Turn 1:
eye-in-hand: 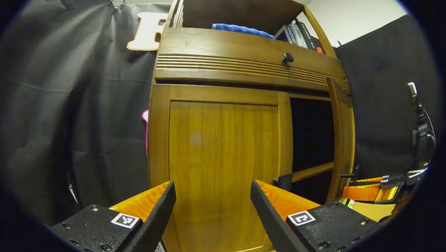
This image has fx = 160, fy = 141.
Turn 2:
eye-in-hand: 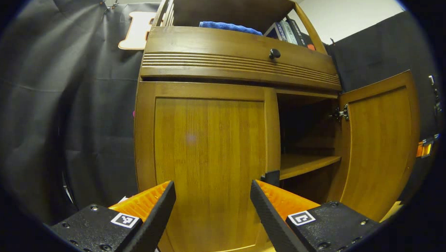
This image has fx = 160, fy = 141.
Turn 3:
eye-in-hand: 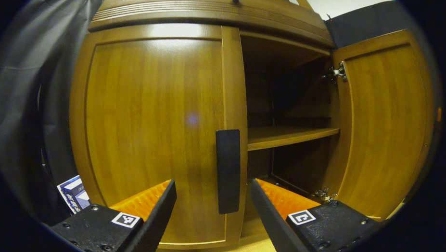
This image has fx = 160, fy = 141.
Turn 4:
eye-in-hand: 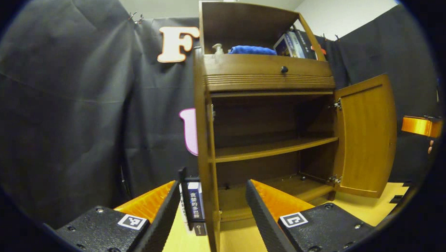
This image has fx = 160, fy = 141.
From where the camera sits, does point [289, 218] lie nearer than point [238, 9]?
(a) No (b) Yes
(b) Yes
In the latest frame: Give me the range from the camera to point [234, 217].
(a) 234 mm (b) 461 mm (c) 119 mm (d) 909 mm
(b) 461 mm
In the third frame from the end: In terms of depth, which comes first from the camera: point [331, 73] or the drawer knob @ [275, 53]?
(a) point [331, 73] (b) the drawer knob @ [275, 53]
(b) the drawer knob @ [275, 53]
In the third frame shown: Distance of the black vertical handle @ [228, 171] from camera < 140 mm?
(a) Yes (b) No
(b) No
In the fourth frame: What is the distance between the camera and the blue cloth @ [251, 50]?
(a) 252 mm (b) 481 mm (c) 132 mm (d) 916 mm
(b) 481 mm
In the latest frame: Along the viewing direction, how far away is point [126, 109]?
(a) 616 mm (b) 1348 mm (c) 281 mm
(a) 616 mm
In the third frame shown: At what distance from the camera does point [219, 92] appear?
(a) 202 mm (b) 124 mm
(a) 202 mm
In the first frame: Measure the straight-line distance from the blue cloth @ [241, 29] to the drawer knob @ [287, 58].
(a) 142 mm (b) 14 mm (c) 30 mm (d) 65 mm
(a) 142 mm
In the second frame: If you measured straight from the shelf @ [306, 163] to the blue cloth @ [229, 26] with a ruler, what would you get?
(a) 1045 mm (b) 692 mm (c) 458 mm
(c) 458 mm
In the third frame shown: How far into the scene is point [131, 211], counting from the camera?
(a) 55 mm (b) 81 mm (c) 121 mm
(b) 81 mm
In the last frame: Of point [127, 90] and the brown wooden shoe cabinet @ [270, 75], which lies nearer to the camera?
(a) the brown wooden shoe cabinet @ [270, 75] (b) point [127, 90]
(a) the brown wooden shoe cabinet @ [270, 75]
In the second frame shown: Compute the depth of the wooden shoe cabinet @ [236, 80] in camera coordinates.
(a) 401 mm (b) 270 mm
(b) 270 mm
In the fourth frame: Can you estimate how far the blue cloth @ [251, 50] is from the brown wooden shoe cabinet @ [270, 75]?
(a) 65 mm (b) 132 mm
(b) 132 mm
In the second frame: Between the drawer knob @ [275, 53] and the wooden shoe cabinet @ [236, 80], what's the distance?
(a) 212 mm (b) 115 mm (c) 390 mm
(b) 115 mm
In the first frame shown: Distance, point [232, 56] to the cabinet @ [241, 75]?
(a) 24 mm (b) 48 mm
(b) 48 mm
